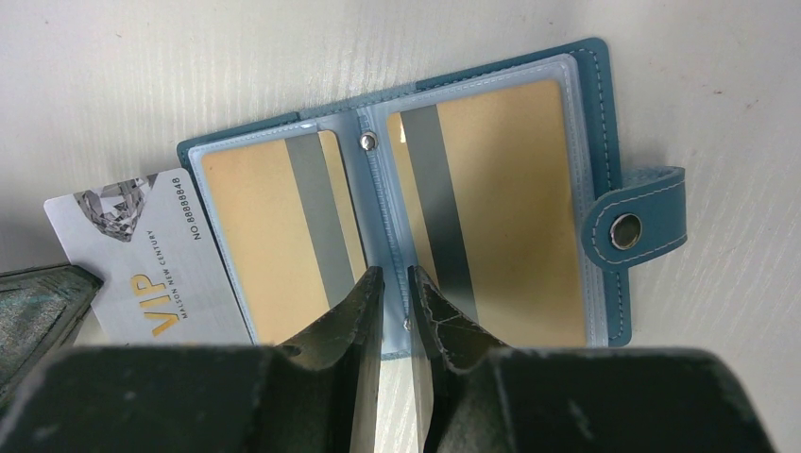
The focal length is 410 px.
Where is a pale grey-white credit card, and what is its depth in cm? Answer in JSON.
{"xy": [131, 226], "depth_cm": 15.5}
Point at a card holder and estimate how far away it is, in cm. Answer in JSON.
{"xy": [490, 198], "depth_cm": 13.5}
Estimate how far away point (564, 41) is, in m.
0.12
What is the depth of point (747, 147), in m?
0.12
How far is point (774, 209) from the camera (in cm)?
12.2
